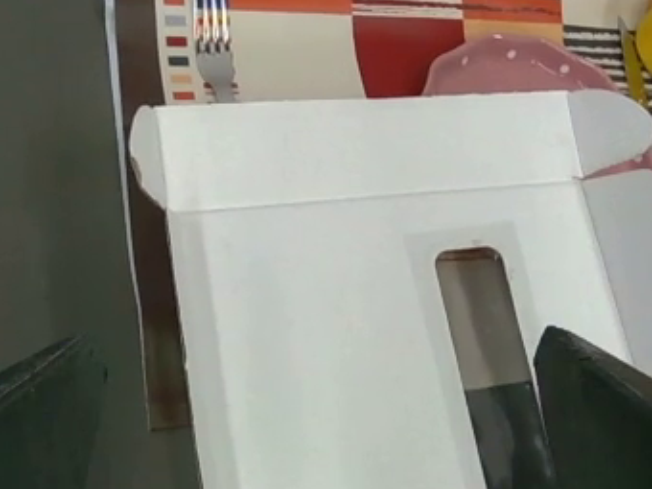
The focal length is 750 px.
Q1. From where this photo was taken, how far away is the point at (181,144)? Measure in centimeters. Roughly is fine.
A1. About 40 centimeters.

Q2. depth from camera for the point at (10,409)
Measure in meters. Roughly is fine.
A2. About 0.10 meters.

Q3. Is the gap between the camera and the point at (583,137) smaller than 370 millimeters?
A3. No.

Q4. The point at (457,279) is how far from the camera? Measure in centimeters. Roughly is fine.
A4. About 43 centimeters.

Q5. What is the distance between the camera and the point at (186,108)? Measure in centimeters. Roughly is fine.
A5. About 41 centimeters.

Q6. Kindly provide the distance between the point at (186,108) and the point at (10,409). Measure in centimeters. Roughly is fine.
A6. About 32 centimeters.

